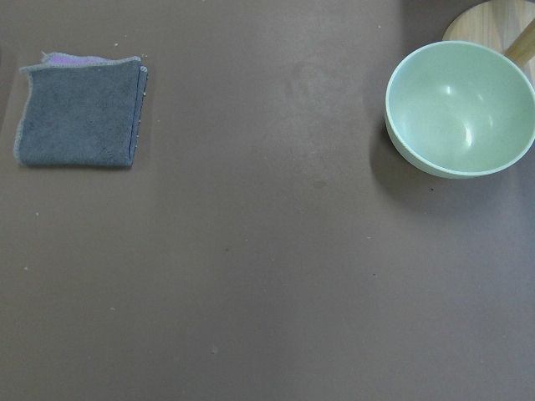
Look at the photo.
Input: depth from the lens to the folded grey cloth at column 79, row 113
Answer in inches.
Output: 16.2 in
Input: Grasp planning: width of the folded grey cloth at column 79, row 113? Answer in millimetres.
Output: 127 mm
